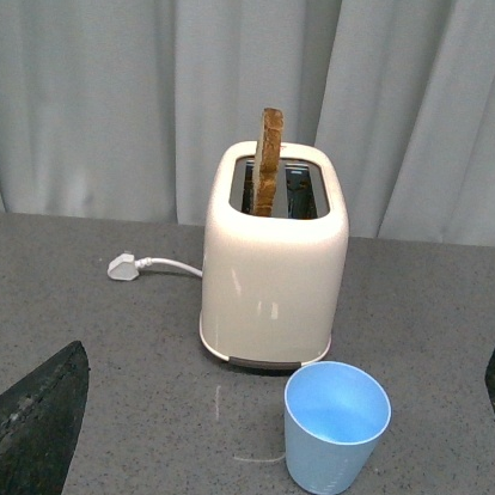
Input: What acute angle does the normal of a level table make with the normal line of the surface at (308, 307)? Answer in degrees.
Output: 88 deg
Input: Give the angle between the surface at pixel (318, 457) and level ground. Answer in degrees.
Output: 83 deg
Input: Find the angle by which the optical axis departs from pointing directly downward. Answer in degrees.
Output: 59 deg
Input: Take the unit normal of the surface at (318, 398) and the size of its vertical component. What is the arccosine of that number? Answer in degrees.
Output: 68 deg
